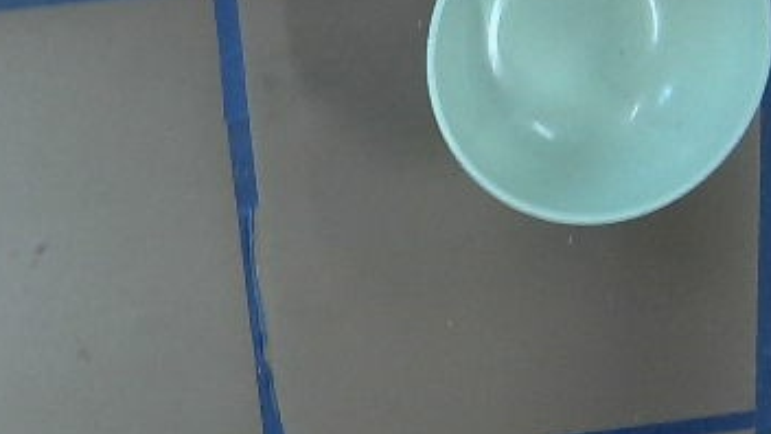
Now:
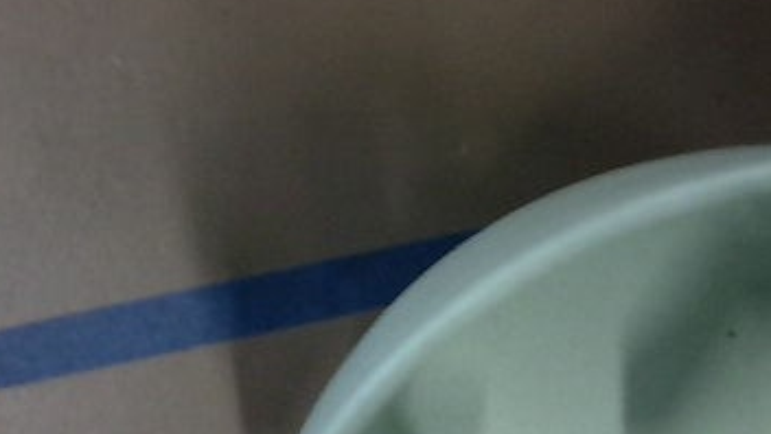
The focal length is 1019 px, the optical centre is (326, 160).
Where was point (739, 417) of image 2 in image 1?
[603, 18]
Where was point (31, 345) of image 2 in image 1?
out of view
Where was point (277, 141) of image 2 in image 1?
out of view
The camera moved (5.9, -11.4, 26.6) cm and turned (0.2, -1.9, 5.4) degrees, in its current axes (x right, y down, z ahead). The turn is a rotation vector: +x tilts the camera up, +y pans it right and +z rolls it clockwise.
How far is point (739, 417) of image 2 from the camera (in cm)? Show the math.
Match in image 1: (603, 18)
Lens distortion: small
Corrected for the turn = (603, 18) rotated by (-0.2, 1.9, -5.4) degrees = (625, -7)
Parallax in y = -7 − 417 = -424 px
Pixels from centre = -7 − 160 = -167 px
Depth = (focal length × move down − pixels from centre × move ahead) / parallax = (1019 × (-11.4) − (-167) × 26.6) / (-424) = (-11616.6 − (-4442.2)) / (-424) = -7174.4 / (-424) = 16.9 cm
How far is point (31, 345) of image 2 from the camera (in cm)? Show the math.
Match in image 1: out of view, so can't triangulate
Depth by eye ≈ 16.4 cm
